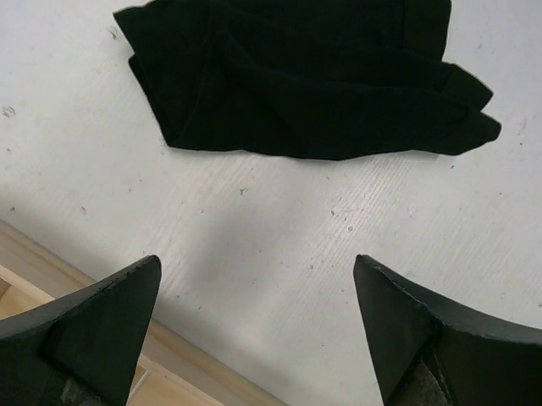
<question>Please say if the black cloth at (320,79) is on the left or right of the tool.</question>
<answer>right</answer>
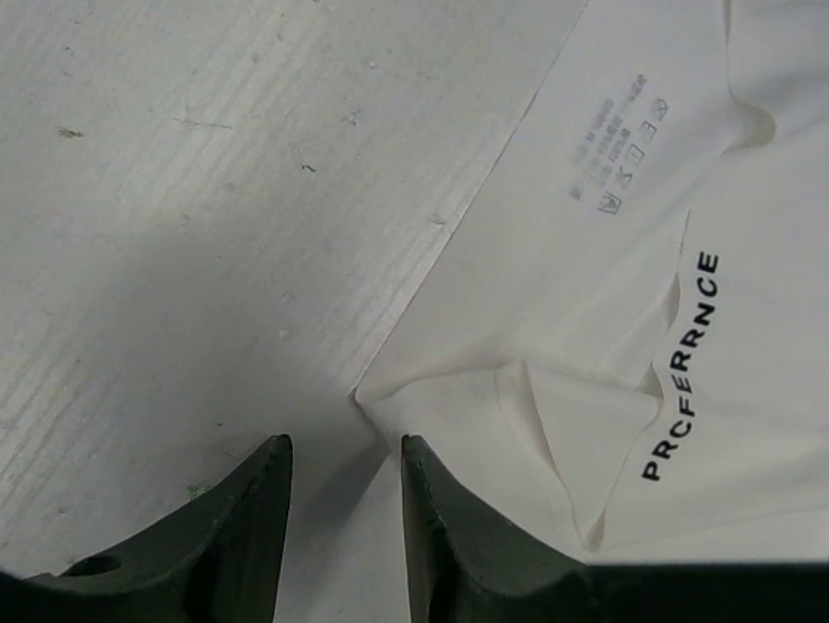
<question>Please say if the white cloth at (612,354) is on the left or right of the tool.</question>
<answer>right</answer>
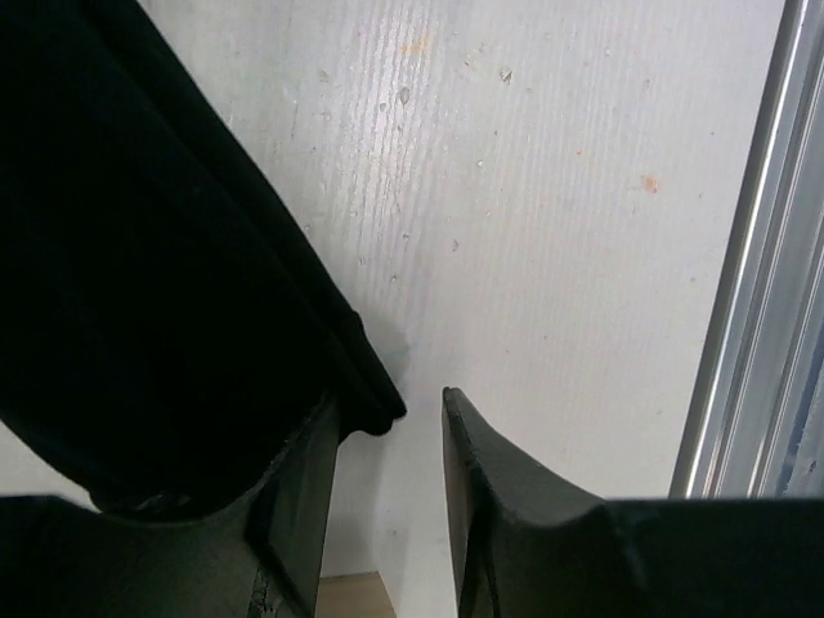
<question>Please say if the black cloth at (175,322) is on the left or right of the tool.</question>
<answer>left</answer>
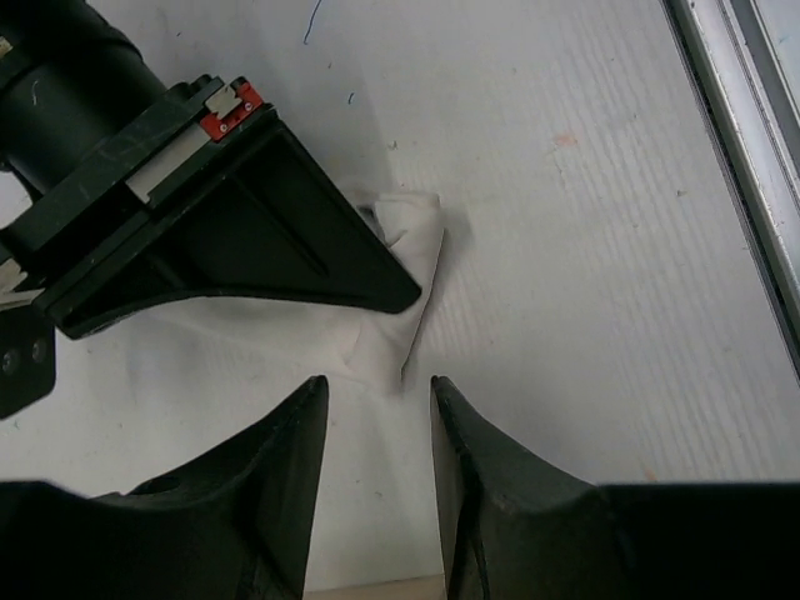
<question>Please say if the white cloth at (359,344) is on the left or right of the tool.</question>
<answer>left</answer>
